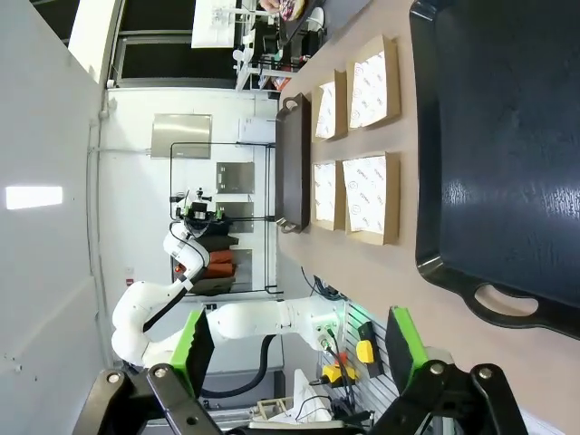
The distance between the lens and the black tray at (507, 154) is 0.9 feet.
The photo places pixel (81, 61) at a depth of 10.2 feet.
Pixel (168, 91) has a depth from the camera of 12.7 feet.
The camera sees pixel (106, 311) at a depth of 12.1 feet.
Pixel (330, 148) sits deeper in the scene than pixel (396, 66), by 0.9 feet.
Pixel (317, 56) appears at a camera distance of 2.6 feet.
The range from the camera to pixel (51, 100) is 7.3 feet.
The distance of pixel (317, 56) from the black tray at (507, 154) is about 2.1 feet.
